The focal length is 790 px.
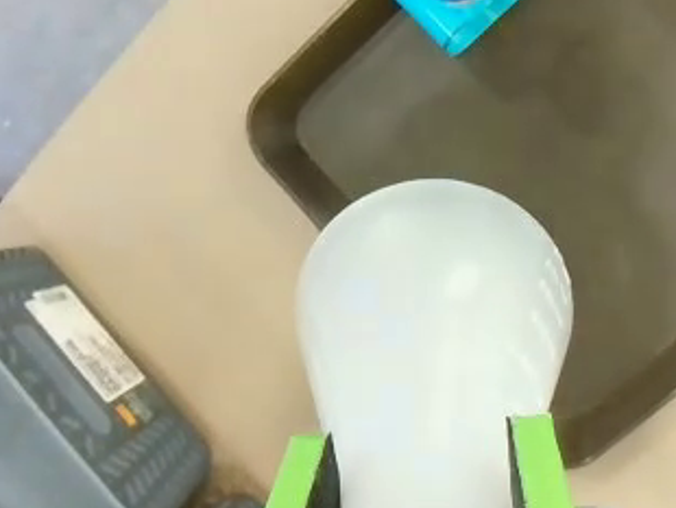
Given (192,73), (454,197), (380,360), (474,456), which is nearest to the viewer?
(474,456)

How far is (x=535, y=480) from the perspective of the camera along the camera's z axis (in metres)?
0.125

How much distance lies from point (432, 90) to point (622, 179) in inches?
4.71

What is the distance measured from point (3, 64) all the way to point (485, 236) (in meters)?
1.563

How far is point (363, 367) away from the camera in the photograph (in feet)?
0.571

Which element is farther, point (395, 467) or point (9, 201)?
point (9, 201)

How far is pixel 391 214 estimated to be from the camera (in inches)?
8.41

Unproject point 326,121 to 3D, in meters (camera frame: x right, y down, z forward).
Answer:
(-0.007, -0.078, 0.462)

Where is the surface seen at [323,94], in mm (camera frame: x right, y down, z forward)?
(-8, -93, 459)

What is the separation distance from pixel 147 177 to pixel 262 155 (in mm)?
95

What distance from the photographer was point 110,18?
1.455 meters

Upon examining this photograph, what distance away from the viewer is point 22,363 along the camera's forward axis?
0.417 m

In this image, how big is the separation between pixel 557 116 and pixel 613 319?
0.401ft

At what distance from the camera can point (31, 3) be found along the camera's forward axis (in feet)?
4.886

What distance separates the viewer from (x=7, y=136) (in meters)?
1.554

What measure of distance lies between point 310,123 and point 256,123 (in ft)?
0.115

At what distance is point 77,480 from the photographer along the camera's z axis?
540mm

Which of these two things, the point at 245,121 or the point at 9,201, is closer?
the point at 245,121

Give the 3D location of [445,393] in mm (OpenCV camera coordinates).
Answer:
(22, 28, 158)

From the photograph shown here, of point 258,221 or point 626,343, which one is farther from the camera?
point 258,221

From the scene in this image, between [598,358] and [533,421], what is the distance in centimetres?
33.1

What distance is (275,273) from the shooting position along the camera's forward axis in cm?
49.0

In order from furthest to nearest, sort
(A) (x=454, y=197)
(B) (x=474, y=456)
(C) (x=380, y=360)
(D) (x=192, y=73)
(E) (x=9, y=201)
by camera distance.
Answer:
(E) (x=9, y=201) > (D) (x=192, y=73) > (A) (x=454, y=197) > (C) (x=380, y=360) > (B) (x=474, y=456)
